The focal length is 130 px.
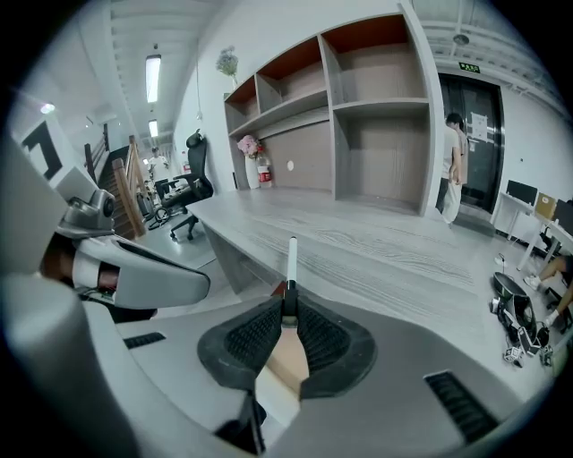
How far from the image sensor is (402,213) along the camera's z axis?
277 mm

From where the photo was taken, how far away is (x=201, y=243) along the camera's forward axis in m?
1.177

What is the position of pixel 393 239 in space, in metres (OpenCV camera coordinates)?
(0.173, 0.015, 0.190)

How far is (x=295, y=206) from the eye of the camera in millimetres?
384

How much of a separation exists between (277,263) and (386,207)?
1.090 ft

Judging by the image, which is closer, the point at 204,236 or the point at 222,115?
the point at 222,115

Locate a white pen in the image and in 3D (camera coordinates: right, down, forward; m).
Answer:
(292, 256), at (0.004, 0.028, 0.146)

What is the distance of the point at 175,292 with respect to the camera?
7.6cm

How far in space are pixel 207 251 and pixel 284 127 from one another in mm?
1069

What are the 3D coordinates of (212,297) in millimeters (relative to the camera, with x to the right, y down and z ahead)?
(-606, 536, 932)

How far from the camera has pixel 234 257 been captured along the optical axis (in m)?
0.870

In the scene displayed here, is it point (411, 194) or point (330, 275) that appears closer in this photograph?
point (330, 275)

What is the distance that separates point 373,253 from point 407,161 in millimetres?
370

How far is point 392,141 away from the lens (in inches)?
12.29

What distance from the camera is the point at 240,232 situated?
0.270 m

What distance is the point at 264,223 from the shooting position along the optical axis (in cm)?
29.8

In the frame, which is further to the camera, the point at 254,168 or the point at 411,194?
the point at 254,168

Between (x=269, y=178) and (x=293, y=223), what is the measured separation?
0.550m
